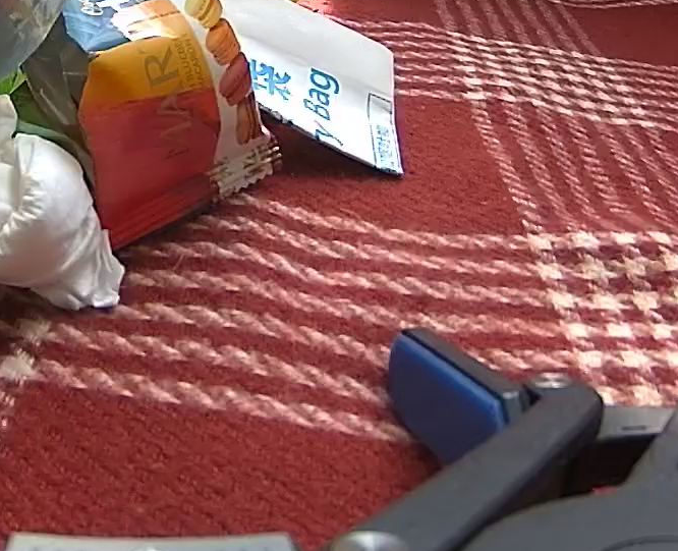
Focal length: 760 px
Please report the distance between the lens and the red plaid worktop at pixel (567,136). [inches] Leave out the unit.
10.8

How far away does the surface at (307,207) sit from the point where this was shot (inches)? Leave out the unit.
8.2

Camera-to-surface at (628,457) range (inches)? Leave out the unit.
3.6

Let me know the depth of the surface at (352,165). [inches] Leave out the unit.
9.1

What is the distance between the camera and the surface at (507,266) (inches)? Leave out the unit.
8.0

